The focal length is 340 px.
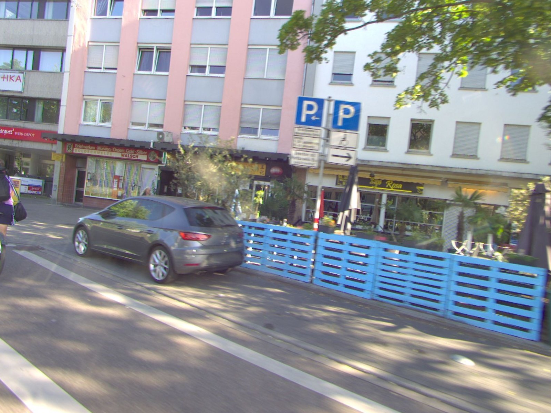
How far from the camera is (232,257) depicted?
6248 millimetres

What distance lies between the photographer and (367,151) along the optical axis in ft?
52.7

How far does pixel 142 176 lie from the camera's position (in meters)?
19.1

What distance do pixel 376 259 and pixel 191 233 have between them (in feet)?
10.7

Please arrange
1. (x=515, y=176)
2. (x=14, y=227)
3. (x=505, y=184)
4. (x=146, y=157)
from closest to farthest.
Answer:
(x=14, y=227)
(x=515, y=176)
(x=505, y=184)
(x=146, y=157)

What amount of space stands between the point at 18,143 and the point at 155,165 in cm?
1698

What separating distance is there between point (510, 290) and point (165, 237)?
18.0 ft

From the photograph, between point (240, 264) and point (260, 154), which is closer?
point (240, 264)

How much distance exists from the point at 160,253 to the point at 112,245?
1.50 meters

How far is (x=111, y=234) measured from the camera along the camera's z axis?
6.73 m

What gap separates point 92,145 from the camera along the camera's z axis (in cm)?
1966

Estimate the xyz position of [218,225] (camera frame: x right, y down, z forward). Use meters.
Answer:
(-1.01, 0.34, 6.13)

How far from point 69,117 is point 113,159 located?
3.87 meters

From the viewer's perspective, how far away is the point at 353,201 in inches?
319

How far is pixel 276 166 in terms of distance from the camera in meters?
17.0

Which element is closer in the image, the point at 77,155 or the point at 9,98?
the point at 77,155

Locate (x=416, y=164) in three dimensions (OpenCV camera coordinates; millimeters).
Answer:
(6472, -1855, 15491)

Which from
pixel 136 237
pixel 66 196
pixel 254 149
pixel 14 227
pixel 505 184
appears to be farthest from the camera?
pixel 66 196

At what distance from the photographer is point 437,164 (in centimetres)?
1524

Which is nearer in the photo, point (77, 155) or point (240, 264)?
point (240, 264)

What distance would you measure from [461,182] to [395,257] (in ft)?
34.9

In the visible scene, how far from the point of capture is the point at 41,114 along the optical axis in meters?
28.7

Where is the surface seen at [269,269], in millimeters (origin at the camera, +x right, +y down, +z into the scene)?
(-119, 1322, 7331)
